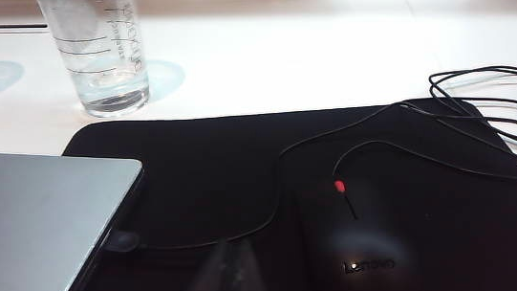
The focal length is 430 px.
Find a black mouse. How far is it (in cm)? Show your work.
Pixel: (361, 258)
Edge pixels: (306, 259), (407, 241)
Apparent size = √((407 - 306)² + (259 - 241)²) = 103 px
True size ≈ 5.8 cm
Distance = focal length · true size / apparent size = 430 · 5.8 / 103 = 24.2 cm
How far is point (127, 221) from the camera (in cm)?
28.7
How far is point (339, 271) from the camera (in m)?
0.225
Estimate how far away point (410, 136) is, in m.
0.361
